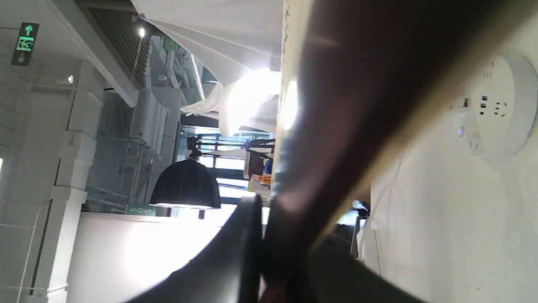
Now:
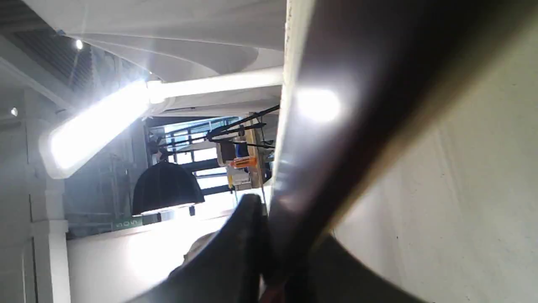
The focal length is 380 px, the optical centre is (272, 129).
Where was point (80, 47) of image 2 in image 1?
[142, 35]
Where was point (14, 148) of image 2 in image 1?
[58, 112]
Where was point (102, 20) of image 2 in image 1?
[183, 13]
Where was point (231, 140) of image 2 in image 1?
[263, 155]
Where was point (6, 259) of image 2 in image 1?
[21, 214]
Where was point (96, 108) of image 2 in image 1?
[245, 81]
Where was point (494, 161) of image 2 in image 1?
out of view
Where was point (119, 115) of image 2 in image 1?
[254, 94]
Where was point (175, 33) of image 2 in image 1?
[244, 40]
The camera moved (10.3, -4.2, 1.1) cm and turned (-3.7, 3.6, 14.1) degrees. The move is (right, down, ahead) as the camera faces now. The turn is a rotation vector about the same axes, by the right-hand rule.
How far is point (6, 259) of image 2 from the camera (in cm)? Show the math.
In image 1: (21, 214)
Lens distortion: small
Without the rotation = (21, 214) rotated by (3.7, -3.6, -14.1) degrees = (17, 254)
Parallax in x = 17 − 6 = 11 px
Pixels from centre = 17 − 272 = -255 px
Depth = (focal length × move right − pixels from centre × move ahead) / parallax = (380 × 10.3 − (-255) × 1.1) / 11 = (3914 − (-280.5)) / 11 = 4194.5 / 11 = 381.3 cm
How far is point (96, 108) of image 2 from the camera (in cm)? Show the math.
In image 1: (245, 81)
Lens distortion: small
Without the rotation = (245, 81) rotated by (3.7, -3.6, -14.1) degrees = (207, 67)
Parallax in x = 207 − 96 = 111 px
Pixels from centre = 207 − 272 = -65 px
Depth = (focal length × move right − pixels from centre × move ahead) / parallax = (380 × 10.3 − (-65) × 1.1) / 111 = (3914 − (-71.5)) / 111 = 3985.5 / 111 = 35.9 cm
